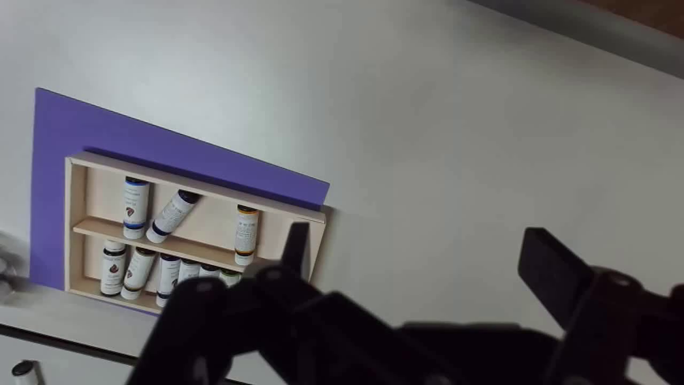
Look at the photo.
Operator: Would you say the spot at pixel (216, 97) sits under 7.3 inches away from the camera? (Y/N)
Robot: N
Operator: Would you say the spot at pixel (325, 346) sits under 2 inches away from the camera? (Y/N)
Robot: N
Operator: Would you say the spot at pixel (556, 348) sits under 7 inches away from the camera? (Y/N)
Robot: Y
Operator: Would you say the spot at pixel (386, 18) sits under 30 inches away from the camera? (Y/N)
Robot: Y
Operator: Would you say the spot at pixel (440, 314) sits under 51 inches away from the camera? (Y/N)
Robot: Y
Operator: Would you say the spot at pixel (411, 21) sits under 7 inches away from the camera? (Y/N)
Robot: N
